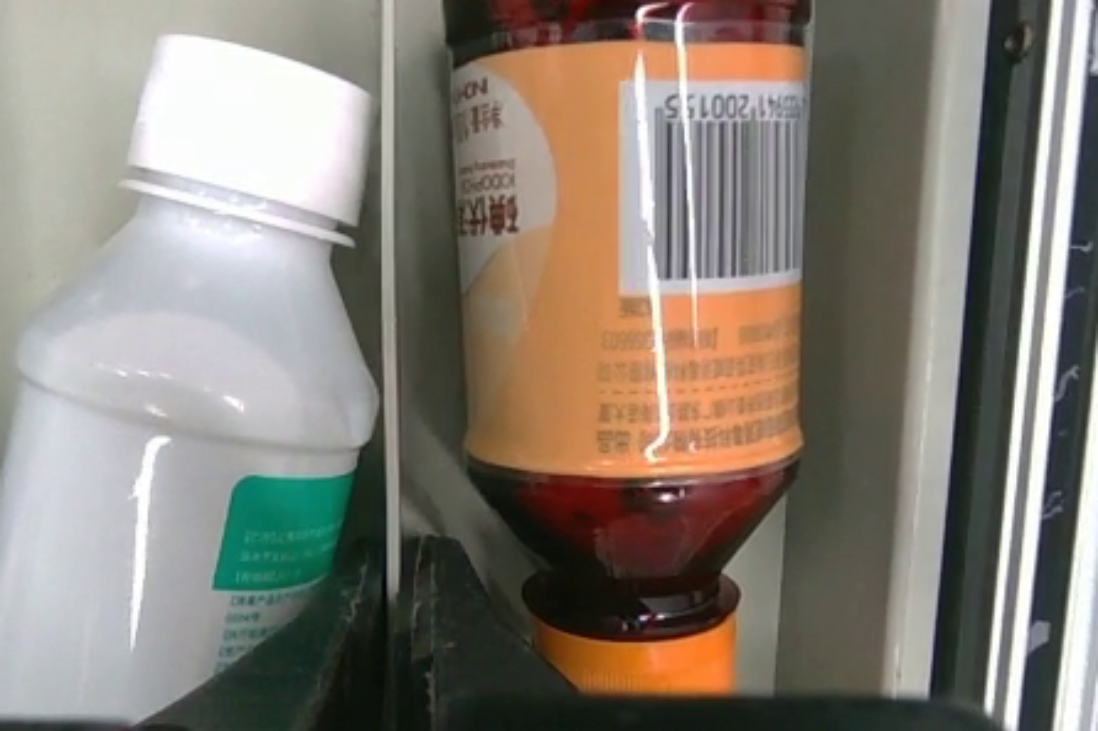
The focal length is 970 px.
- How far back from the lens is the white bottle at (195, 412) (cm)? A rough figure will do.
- Estimated at 11 cm.
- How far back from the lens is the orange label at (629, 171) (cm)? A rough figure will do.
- Estimated at 11 cm.
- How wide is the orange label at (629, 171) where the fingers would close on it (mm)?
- 40 mm wide.
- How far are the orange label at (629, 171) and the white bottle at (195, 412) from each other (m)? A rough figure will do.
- About 0.06 m.
